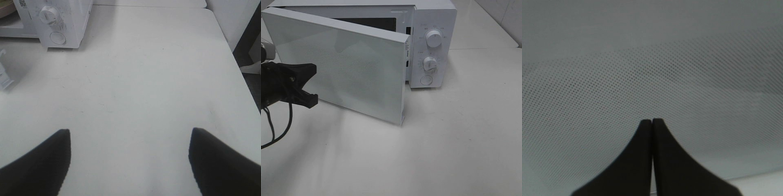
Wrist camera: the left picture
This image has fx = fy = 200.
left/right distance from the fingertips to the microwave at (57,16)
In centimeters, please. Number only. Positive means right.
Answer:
-14.7
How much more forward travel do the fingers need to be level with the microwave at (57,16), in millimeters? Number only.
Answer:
364
